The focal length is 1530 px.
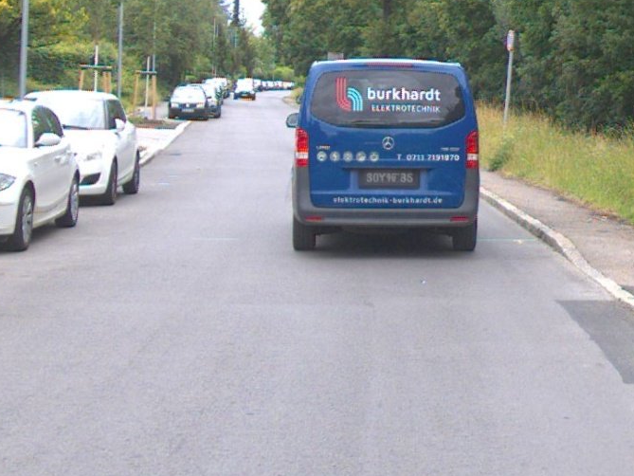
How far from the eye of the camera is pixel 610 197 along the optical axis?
22066 mm

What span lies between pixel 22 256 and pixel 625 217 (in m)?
8.51

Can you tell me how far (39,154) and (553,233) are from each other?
17.7 feet

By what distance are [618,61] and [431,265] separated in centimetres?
3391

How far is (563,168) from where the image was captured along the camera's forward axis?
26.0m

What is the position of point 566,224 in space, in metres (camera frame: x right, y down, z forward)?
(2.89, -0.14, 17.62)

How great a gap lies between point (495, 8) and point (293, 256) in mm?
54617

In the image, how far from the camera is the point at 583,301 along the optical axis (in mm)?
11714

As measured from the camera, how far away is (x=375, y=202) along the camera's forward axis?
1434 centimetres

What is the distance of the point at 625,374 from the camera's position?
8.69 m

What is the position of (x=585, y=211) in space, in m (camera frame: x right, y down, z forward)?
(3.54, -0.31, 20.01)

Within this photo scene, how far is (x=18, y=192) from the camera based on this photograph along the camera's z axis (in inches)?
594

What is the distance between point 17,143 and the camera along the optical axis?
15.9m

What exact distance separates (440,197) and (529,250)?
154cm

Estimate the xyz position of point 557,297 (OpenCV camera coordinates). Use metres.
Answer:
(1.89, 0.45, 11.96)

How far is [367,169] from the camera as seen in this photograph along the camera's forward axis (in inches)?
564

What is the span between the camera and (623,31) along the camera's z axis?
46603 mm
